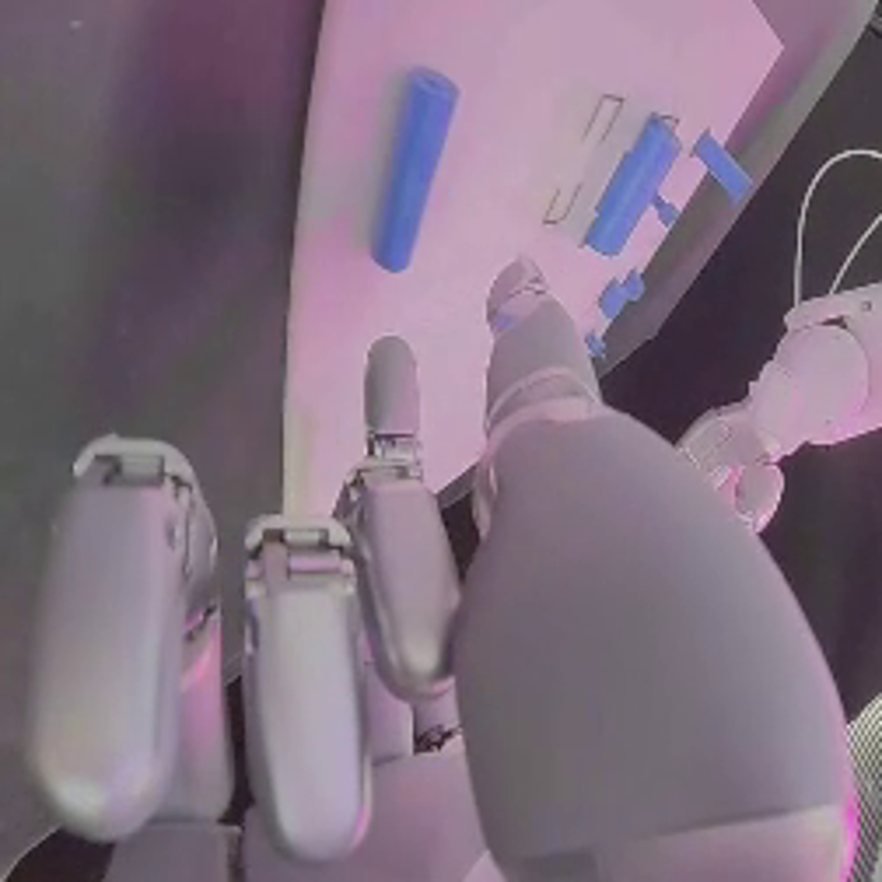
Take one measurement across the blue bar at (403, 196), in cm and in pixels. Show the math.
Real size ≈ 4.8 cm
Opposite edges: (386, 266), (434, 73)
Size in pixels = sqrt((434 - 386)^2 + (266 - 73)^2) = 199 px
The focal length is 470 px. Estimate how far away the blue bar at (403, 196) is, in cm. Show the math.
Distance from the camera = focal length * real size / size in pixels = 470 * 4.8 / 199 = 11.3 cm
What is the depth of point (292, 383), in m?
0.167
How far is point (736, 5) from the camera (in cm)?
19.3
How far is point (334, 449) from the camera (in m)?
0.230
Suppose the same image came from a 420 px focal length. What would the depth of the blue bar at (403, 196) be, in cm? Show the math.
Distance from the camera = focal length * real size / size in pixels = 420 * 4.8 / 199 = 10.1 cm
